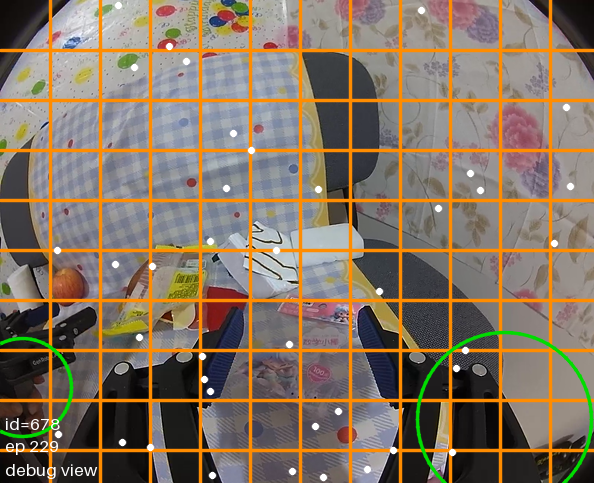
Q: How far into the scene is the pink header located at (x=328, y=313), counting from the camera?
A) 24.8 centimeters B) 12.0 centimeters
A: A)
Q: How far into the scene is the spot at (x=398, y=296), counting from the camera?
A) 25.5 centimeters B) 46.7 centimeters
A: A)
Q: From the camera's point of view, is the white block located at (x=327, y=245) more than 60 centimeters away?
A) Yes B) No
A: B)
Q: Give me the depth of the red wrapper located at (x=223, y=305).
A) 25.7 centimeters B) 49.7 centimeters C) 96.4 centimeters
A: A)
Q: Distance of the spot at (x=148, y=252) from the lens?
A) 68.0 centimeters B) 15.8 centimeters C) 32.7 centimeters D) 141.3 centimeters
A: C)
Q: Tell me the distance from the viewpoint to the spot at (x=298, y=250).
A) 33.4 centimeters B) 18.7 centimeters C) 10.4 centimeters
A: A)
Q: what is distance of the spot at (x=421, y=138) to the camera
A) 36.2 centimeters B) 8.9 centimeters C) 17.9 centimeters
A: A)
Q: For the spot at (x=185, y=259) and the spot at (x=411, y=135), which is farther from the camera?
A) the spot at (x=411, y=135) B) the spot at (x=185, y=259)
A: A)
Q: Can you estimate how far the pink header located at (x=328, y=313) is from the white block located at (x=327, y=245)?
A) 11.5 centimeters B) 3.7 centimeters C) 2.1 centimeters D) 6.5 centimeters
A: A)
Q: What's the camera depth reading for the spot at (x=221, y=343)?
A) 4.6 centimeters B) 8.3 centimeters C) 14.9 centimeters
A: B)
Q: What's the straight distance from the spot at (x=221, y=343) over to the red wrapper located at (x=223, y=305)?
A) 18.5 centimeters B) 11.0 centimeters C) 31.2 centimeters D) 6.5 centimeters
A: A)
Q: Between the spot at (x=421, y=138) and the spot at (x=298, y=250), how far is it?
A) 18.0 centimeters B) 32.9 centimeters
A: B)
